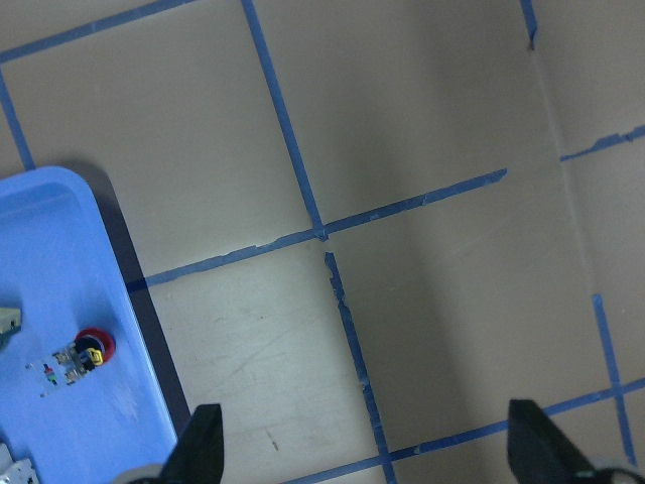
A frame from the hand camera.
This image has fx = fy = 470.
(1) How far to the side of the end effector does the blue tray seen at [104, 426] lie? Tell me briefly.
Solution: I'd say 23.5 centimeters to the left.
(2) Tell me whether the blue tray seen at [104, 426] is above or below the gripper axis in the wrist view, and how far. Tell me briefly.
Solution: That's 15.8 centimeters down, gripper frame.
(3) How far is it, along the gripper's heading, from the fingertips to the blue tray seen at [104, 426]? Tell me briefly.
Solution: Close to 29.4 centimeters.
